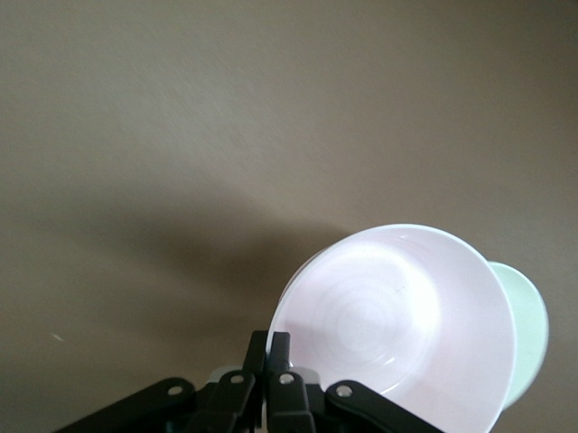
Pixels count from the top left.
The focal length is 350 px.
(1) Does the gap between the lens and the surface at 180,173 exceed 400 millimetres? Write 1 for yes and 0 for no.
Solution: 0
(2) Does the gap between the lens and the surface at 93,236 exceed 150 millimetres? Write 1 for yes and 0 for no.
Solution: 1
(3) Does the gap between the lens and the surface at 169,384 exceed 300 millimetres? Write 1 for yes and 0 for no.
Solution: 0
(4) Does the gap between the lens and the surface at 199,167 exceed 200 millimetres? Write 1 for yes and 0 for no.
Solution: 1
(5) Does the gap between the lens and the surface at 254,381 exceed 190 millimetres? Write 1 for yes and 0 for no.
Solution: 0
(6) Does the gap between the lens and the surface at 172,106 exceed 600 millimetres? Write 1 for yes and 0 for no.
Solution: 0
